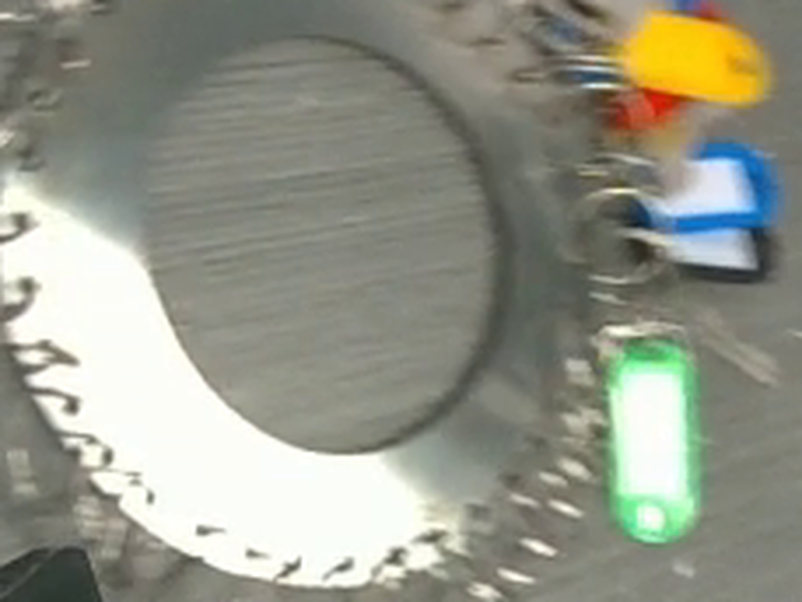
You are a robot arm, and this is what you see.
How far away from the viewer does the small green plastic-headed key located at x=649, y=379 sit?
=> 33.0 cm, roughly.
